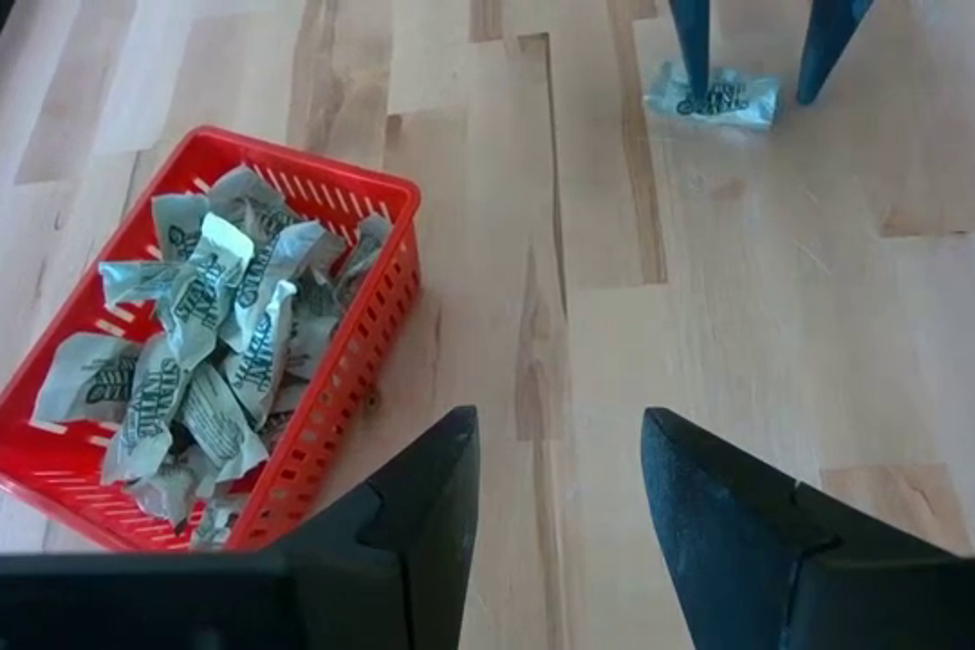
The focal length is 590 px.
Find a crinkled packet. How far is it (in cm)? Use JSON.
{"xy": [89, 385], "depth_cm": 21.1}
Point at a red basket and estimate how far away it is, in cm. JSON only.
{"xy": [37, 457], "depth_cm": 21.0}
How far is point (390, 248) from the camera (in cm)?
21.0
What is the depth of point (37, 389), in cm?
21.0
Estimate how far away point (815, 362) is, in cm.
22.4
